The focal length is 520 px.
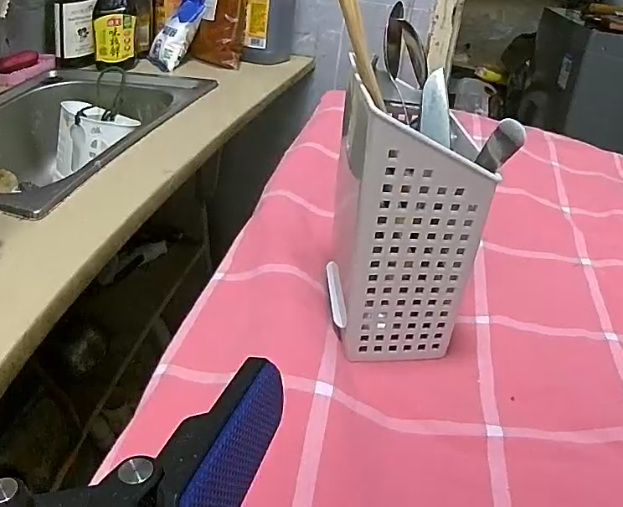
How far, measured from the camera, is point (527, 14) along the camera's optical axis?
1.805 m

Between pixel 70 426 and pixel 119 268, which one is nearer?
pixel 70 426

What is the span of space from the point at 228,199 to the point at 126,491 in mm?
1053

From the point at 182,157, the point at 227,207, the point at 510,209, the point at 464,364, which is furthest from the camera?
the point at 227,207

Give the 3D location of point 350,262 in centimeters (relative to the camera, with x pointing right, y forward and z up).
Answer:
(2.2, 29.0, -0.5)

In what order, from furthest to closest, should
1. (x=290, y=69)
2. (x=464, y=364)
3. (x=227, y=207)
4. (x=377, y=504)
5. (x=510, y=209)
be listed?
(x=227, y=207) → (x=290, y=69) → (x=510, y=209) → (x=464, y=364) → (x=377, y=504)

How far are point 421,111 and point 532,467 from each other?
0.767 ft

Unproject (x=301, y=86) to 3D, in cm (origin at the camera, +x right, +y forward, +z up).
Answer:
(-2.9, 95.5, 31.6)

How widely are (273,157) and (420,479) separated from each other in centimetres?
86.2

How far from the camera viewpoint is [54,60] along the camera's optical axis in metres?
0.814

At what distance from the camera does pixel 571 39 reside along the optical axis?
1.159m

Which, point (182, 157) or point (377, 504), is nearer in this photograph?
point (377, 504)

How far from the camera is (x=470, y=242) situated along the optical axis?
274 mm

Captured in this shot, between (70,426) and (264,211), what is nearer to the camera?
(264,211)

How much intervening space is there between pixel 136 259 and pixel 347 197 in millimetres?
731

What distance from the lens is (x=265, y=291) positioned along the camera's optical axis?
356mm

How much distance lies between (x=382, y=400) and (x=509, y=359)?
9.8 centimetres

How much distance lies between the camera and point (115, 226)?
426 mm

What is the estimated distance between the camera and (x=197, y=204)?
1.005 metres

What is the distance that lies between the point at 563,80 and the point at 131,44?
106.9 centimetres

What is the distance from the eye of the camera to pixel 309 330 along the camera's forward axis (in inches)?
12.70

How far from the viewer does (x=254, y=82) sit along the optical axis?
0.767 meters

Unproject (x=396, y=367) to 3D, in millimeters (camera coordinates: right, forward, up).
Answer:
(53, 322, -73)
